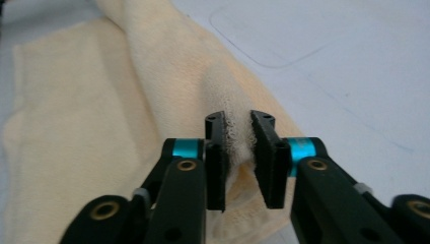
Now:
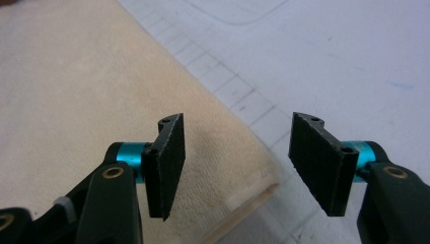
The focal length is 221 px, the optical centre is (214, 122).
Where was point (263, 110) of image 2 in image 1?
hidden
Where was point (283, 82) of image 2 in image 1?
[303, 127]
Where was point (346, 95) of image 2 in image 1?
[356, 147]
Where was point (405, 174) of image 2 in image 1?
on the gripper
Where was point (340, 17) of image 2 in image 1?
[358, 76]
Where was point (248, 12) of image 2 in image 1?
[279, 58]
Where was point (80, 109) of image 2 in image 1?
[123, 120]
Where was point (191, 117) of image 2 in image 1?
hidden
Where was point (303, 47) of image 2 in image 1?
[324, 98]
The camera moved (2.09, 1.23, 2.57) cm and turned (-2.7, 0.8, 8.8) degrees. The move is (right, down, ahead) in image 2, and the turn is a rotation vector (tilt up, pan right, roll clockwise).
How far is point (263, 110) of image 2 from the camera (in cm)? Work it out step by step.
Same point in image 1: hidden, so can't triangulate
Depth by eye ≈ 14.1 cm
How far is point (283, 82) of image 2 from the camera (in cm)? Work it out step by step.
Same point in image 1: (303, 127)
Lens distortion: small
With the camera's turn undone = (303, 127) rotated by (2.7, -0.8, -8.8) degrees = (298, 103)
Disparity in y = 103 - 82 = 21 px
Pixels from centre = 103 - 122 = -19 px
Depth = (focal length · move down - pixels from centre · move ahead) / disparity = (221 · 1.23 - (-19) · 2.57) / 21 = (271.83 - (-48.83)) / 21 = 320.66 / 21 = 15.3 cm
